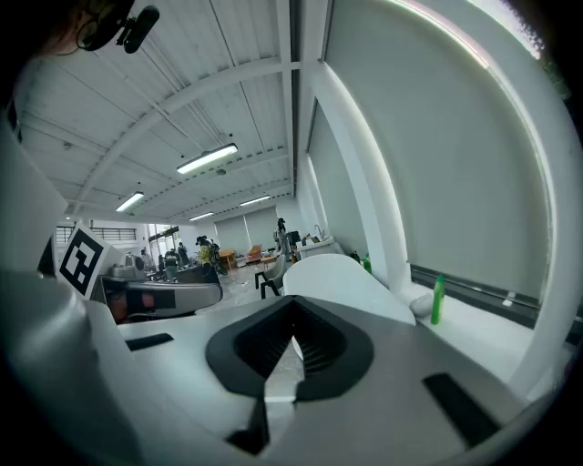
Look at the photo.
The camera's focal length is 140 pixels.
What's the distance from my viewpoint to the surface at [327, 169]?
1.73 metres
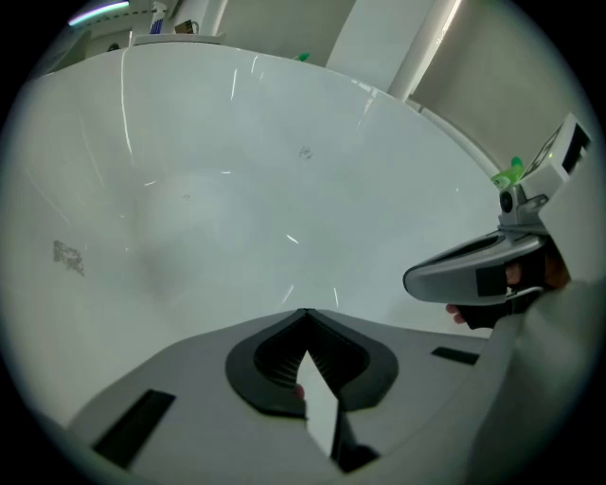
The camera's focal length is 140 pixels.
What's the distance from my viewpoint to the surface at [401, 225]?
0.26 metres
